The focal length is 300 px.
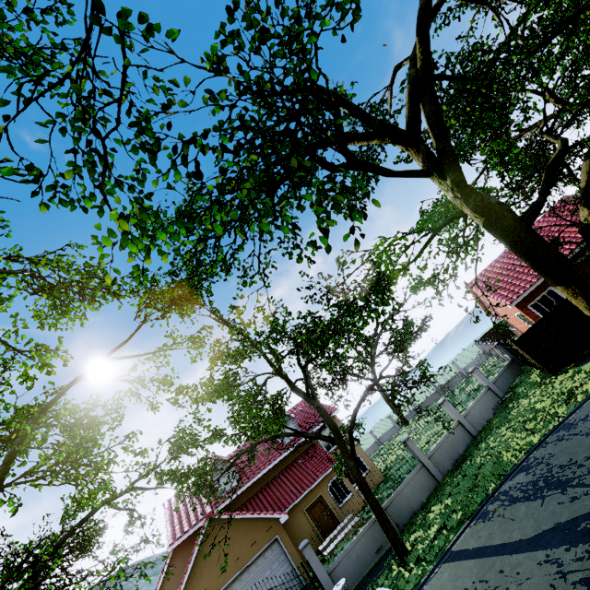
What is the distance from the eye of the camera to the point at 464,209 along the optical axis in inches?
198

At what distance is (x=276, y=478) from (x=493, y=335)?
3058cm

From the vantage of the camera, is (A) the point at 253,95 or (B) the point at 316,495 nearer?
(A) the point at 253,95

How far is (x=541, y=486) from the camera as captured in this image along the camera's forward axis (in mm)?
9258

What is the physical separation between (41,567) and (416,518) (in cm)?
1455

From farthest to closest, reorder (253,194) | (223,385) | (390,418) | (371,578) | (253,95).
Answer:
(390,418) → (223,385) → (371,578) → (253,95) → (253,194)

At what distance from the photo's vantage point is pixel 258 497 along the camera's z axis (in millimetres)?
21984

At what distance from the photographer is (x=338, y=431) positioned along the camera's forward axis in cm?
1359

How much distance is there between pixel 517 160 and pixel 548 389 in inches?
509

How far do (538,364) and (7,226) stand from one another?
76.6ft

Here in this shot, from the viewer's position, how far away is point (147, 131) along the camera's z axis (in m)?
3.39

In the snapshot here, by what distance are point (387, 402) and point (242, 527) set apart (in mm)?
27629

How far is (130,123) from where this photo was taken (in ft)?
10.7

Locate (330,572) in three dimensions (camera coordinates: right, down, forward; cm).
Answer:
(152, 1189, 1262)

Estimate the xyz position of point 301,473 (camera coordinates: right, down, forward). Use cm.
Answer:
(53, 1362, 2253)

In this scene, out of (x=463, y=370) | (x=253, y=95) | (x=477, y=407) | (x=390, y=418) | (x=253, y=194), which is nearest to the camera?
(x=253, y=194)

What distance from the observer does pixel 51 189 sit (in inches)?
167

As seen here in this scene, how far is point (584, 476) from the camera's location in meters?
8.23

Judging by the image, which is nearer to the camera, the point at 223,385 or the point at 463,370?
the point at 223,385

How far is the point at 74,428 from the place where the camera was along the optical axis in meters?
13.0

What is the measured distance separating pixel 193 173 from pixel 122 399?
15.3 metres

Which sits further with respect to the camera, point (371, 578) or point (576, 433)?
point (371, 578)

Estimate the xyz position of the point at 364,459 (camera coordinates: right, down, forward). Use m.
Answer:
(5.88, 13.91, 24.94)
